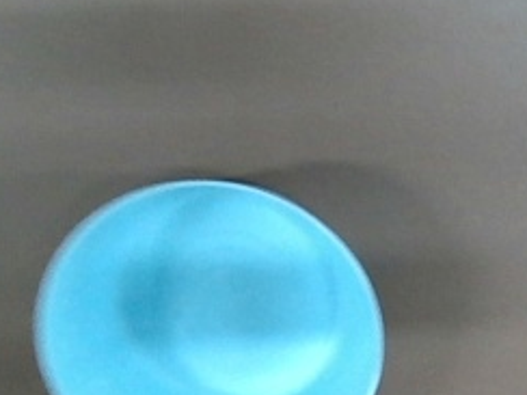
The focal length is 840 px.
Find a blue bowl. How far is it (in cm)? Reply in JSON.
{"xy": [208, 327], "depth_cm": 34.3}
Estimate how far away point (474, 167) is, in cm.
32.8
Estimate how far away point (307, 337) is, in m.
0.344
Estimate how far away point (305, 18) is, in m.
0.309
